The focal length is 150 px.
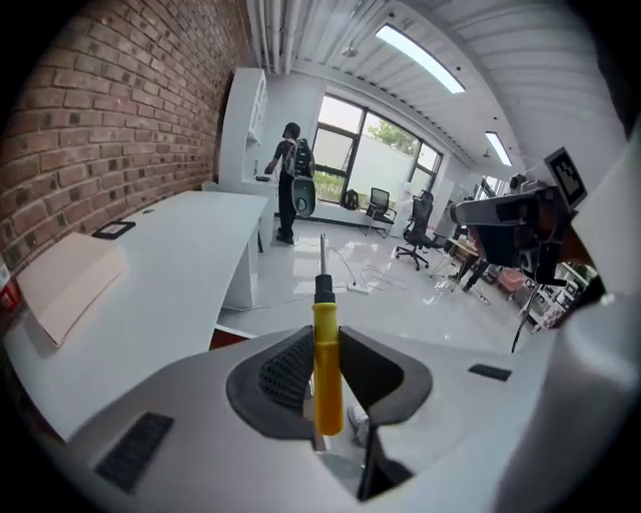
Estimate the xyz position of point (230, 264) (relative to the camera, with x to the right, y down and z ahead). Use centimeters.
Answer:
(-22.0, 1.3, 33.9)

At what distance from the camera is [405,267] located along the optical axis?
229.3 centimetres

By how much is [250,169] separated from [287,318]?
2.007 metres

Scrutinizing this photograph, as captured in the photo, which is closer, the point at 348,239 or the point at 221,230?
the point at 221,230

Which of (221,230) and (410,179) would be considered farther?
(410,179)

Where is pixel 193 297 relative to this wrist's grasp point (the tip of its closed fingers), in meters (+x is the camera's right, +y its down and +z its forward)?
(-0.245, 0.018, 0.121)

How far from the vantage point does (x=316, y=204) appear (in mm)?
2993

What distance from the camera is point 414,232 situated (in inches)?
88.74

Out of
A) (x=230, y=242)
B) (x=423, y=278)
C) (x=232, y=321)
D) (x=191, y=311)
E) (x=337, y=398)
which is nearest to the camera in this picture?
(x=337, y=398)

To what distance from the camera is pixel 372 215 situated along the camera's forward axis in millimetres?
3047

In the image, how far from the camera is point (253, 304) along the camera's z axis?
43.09 inches

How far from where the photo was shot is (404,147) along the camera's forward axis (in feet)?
9.636

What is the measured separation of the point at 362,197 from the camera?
3391 millimetres

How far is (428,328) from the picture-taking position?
1.258 metres

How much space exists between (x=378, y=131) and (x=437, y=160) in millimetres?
2146

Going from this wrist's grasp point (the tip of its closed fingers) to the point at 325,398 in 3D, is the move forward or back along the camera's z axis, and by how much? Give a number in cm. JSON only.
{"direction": "back", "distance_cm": 2.7}

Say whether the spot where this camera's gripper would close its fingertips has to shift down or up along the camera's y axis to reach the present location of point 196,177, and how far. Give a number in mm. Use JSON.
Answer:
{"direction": "up", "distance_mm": 717}

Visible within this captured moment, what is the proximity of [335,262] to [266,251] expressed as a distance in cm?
85.4

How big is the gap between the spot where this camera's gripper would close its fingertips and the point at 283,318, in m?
1.080

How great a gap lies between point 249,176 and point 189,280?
1.884 meters

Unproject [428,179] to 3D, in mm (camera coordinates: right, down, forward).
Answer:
(3062, -2263, 3529)

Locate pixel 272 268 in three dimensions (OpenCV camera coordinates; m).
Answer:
(-0.499, 0.095, 1.538)

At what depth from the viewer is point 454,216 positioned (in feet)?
0.477

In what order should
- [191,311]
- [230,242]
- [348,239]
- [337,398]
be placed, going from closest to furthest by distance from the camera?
[337,398], [191,311], [230,242], [348,239]

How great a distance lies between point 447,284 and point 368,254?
1516 mm

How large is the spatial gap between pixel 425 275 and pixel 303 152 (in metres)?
2.535

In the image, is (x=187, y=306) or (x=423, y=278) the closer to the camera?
(x=187, y=306)
